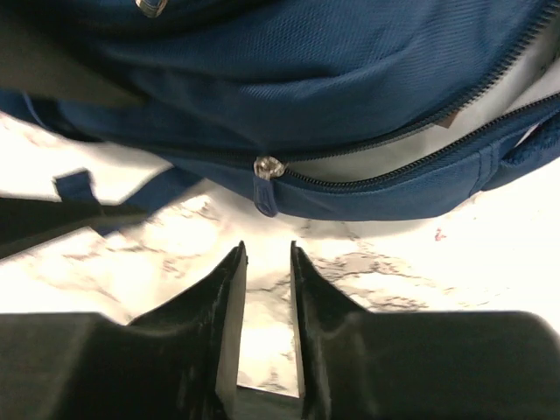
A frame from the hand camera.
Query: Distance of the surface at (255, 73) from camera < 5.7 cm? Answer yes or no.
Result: no
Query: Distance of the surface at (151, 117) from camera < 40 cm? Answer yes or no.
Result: yes
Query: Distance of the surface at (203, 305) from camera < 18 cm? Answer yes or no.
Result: yes
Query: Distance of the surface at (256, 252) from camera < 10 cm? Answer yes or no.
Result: no
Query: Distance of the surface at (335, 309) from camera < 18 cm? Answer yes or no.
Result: yes
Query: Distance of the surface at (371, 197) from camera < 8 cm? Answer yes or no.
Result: no
